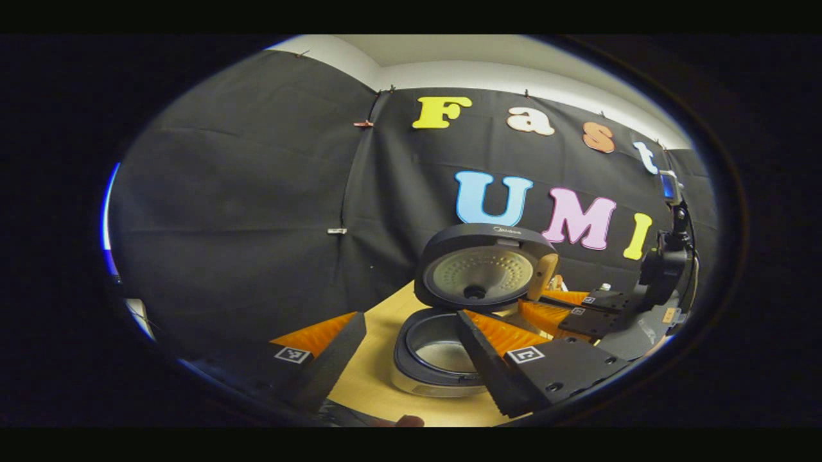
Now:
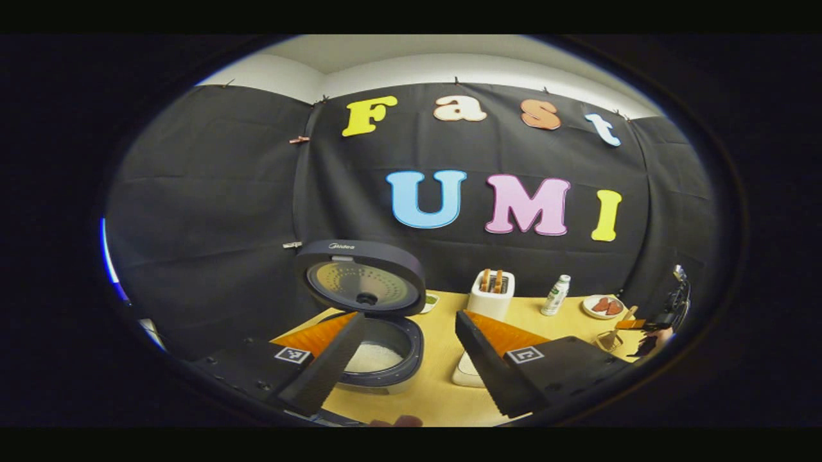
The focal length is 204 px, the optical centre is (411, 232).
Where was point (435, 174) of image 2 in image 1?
[504, 179]
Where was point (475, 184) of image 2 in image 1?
[538, 194]
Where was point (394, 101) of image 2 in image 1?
[469, 103]
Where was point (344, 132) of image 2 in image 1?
[415, 124]
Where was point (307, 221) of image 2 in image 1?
[357, 208]
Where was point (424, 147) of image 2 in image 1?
[496, 152]
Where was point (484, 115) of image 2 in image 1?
[552, 131]
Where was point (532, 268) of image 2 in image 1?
[572, 278]
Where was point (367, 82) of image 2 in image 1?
[438, 79]
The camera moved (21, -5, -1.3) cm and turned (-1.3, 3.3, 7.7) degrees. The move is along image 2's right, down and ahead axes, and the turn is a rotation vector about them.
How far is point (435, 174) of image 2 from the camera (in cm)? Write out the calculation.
Same point in image 1: (504, 179)
Lens distortion: too large to triangulate
Estimated depth ≈ 80.6 cm
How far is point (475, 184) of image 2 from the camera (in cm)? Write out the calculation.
Same point in image 1: (538, 194)
Lens distortion: too large to triangulate
Estimated depth ≈ 76.6 cm
